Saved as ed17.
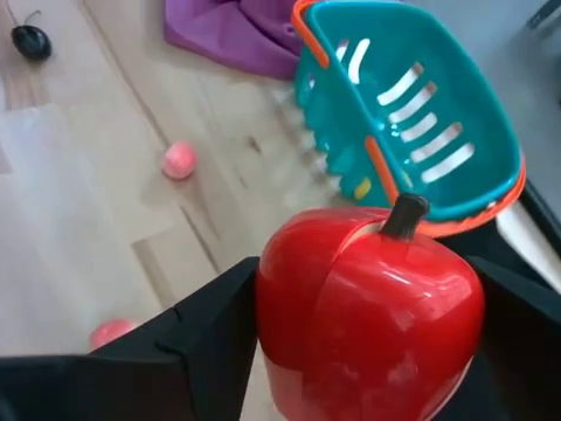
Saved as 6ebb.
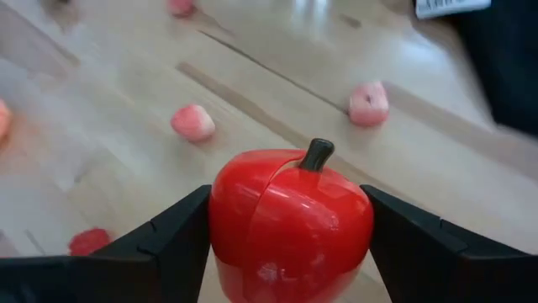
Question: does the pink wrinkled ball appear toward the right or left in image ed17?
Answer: Left

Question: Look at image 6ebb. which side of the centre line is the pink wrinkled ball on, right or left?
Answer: Right

